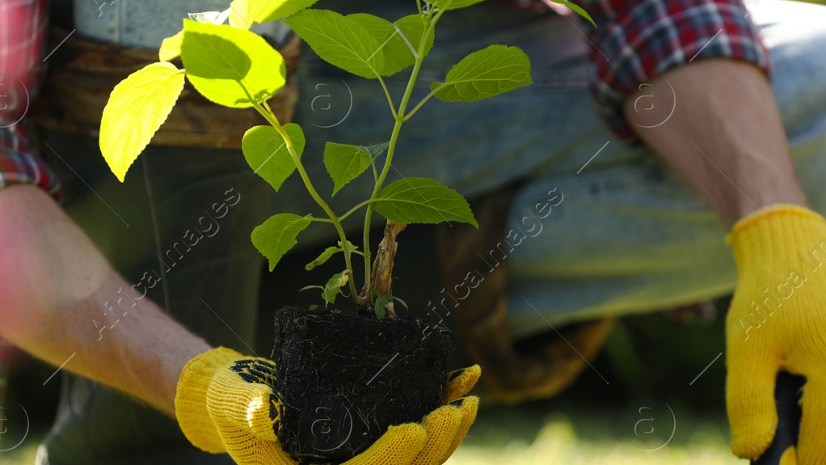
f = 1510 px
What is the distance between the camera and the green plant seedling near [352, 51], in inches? 31.1 inches, roughly.
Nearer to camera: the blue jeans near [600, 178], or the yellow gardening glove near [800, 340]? Looks like the yellow gardening glove.
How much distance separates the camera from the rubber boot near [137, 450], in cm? Around 104.7 centimeters.
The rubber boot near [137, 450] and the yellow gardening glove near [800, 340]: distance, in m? roughly 0.455 meters
